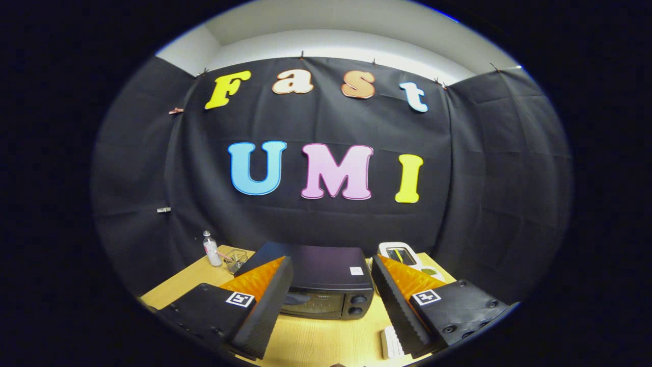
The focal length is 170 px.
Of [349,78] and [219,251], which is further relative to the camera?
[349,78]

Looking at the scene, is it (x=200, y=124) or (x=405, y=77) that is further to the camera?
(x=405, y=77)

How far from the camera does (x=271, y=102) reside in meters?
0.754

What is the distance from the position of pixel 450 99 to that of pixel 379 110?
68.1 cm

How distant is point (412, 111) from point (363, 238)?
0.927 m

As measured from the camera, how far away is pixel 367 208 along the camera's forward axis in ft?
2.821

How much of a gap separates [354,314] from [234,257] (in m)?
0.511

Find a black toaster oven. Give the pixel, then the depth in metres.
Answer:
[326, 280], 0.309 metres

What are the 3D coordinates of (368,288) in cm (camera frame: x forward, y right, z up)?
(28.6, 8.0, -23.6)

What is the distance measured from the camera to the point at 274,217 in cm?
81.8

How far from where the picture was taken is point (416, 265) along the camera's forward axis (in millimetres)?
396

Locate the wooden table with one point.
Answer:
(316, 341)

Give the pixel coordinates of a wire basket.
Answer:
[235,260]

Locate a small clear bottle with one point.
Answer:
[211,250]

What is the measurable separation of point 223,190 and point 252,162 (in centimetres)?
23.8

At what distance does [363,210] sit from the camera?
860 mm

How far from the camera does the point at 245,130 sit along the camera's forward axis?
0.754 m

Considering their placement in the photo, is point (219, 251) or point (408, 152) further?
point (408, 152)

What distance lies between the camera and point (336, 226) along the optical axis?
33.42 inches

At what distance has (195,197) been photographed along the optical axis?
0.720 m

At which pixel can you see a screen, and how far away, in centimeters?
[400, 254], 47.9 centimeters

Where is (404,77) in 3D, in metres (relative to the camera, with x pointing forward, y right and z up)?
(0.812, 0.519, 0.904)
